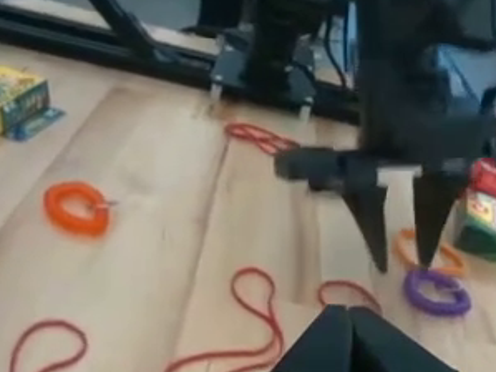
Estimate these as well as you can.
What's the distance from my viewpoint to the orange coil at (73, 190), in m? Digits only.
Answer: 0.418
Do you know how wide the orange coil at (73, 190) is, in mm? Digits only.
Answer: 49
